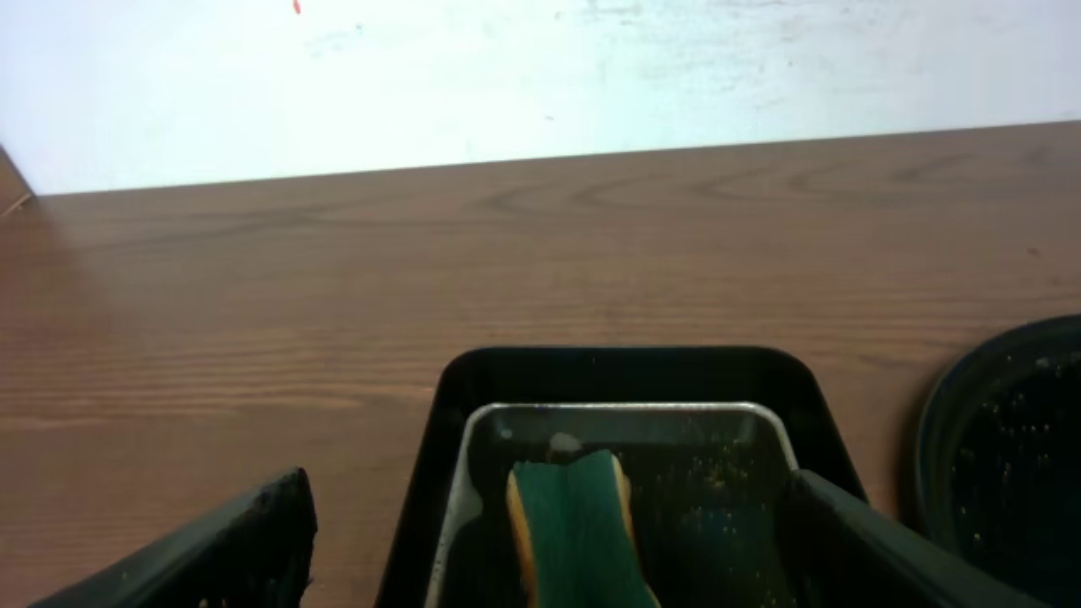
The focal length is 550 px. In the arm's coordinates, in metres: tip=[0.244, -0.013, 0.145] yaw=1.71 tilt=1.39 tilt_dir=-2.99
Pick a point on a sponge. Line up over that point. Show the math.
Sponge: pixel (551, 558)
Spot straight below the gripper: below the image
Gap right in the image ≈ -0.003 m
Gap up in the image ≈ 0.058 m
Image right, in the arm's axes = (cos(yaw), sin(yaw)) = (cos(1.71), sin(1.71)) = (-0.139, 0.990)
Image up, in the arm's axes = (-sin(yaw), cos(yaw)) = (-0.990, -0.139)
Move = gap right × image right + gap up × image up = -0.003 × (-0.139, 0.990) + 0.058 × (-0.990, -0.139) = (-0.057, -0.011) m
New position = tip + move = (0.244, -0.013) + (-0.057, -0.011) = (0.187, -0.024) m
Distance to move = √((-0.057)² + (-0.011)²) = 0.058 m
Lined up before the move (within 0.02 m)? 0.058 ≥ 0.02, so no
